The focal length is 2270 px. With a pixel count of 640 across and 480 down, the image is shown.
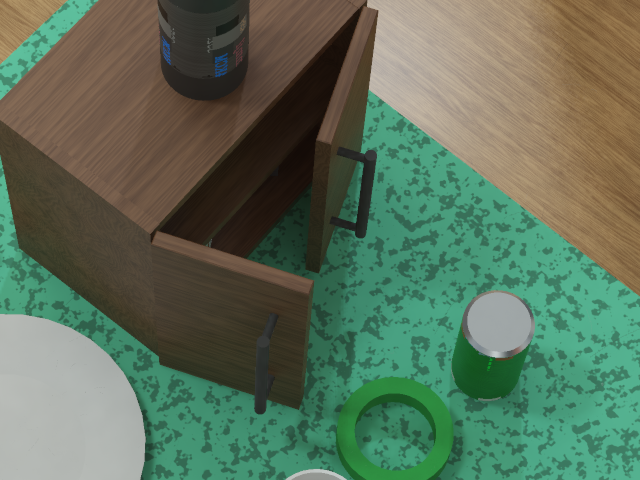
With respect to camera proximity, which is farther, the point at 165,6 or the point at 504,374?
the point at 504,374

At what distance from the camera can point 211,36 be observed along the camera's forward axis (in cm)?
184.8

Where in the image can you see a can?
[492,345]

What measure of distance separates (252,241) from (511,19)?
105.4cm

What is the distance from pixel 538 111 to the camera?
10.130 feet

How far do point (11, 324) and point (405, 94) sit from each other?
3.504 ft

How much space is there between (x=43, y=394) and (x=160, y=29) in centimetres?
42.1

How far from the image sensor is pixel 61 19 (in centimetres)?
229.9

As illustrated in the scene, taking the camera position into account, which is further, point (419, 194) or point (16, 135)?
point (419, 194)

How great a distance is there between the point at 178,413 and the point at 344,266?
219 mm

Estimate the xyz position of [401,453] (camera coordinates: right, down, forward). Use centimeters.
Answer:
(7.6, 20.0, 212.3)

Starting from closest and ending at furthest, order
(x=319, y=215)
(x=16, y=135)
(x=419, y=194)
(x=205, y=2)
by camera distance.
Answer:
(x=205, y=2), (x=16, y=135), (x=319, y=215), (x=419, y=194)

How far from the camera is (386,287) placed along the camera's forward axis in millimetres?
2192

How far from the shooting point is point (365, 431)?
213.1 centimetres

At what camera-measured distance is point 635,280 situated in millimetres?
2990

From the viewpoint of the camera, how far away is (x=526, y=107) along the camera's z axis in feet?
10.136

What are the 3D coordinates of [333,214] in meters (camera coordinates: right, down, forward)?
(0.013, -0.024, 2.155)

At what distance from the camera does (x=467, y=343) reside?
205.1 cm
